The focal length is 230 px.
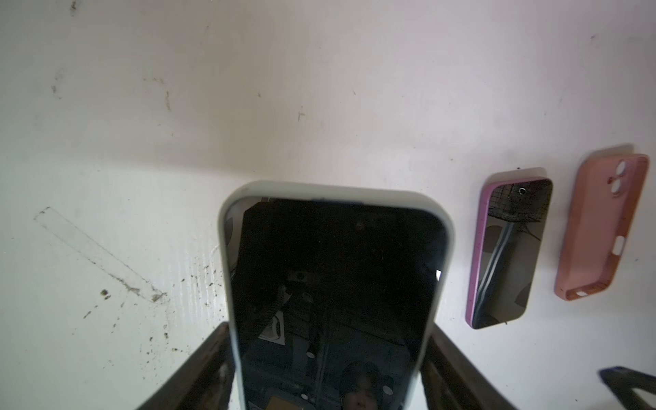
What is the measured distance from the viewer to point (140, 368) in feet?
0.588

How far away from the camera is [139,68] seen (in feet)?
0.442

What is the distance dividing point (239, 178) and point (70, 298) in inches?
5.39

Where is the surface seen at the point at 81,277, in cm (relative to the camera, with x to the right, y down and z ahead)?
(-16.5, 4.6, 15.4)

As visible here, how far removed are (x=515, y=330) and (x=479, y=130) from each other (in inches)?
9.03

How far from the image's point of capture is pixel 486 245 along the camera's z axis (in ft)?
0.720

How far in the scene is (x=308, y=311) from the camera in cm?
8.8

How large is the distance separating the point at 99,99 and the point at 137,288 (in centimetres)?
11.7

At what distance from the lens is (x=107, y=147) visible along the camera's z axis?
140mm

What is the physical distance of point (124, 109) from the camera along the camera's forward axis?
0.138 metres

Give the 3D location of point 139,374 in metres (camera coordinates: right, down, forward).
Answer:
(-0.147, 0.126, 0.180)

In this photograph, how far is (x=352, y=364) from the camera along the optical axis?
9.3 cm

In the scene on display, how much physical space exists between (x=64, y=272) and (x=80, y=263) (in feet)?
0.036

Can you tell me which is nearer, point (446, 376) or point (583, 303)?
point (446, 376)

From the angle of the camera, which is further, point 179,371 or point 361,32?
point 361,32

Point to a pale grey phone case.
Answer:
(319, 190)

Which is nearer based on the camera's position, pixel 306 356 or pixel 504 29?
pixel 306 356

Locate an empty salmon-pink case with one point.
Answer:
(603, 231)

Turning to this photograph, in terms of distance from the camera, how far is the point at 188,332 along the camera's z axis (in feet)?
0.592
